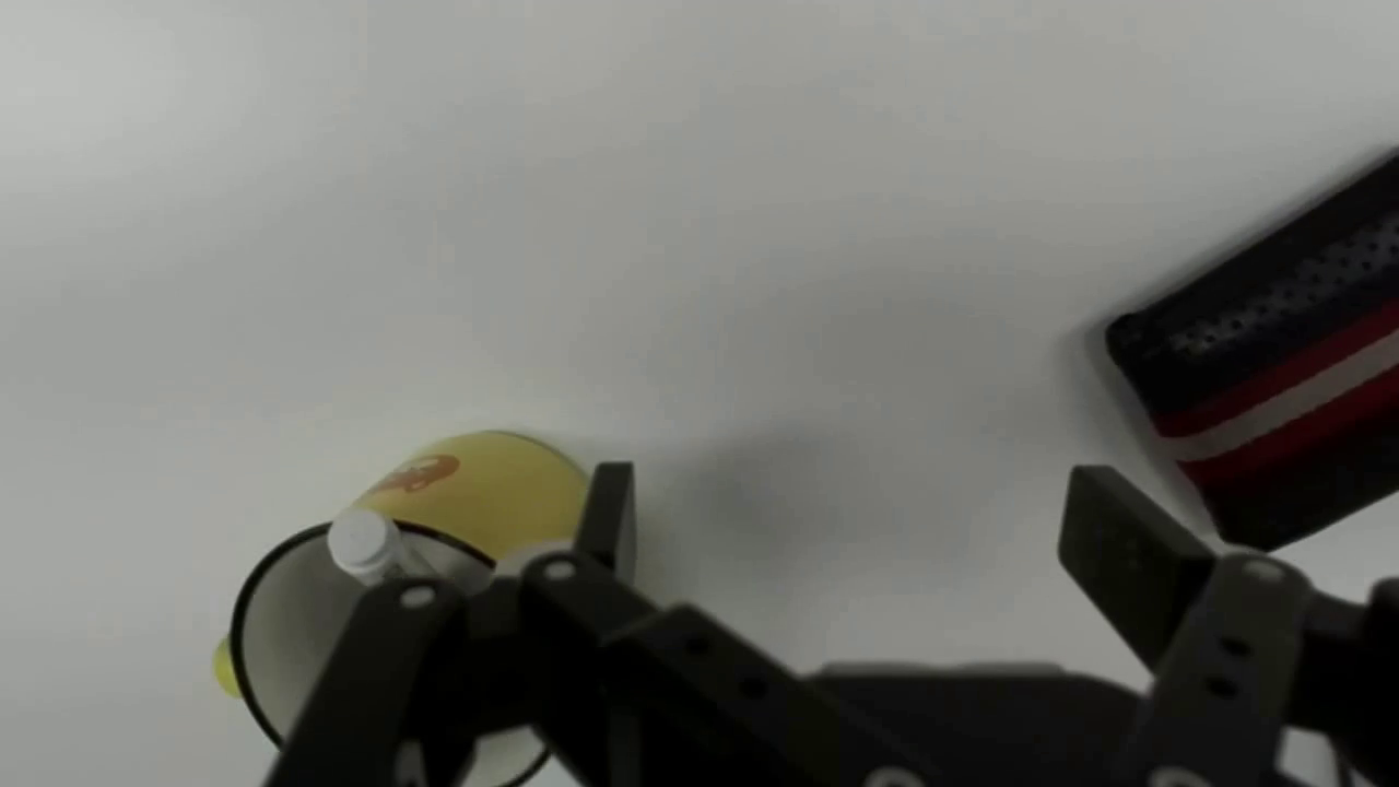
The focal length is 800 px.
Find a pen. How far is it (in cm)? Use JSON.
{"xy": [363, 542], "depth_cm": 19.9}
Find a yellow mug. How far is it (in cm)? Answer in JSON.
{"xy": [497, 486], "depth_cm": 24.7}
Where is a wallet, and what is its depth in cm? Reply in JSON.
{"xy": [1273, 395], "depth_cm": 23.7}
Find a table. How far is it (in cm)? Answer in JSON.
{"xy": [121, 100], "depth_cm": 26.7}
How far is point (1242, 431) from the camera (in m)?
0.240
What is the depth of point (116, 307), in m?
0.291
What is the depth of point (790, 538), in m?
0.296
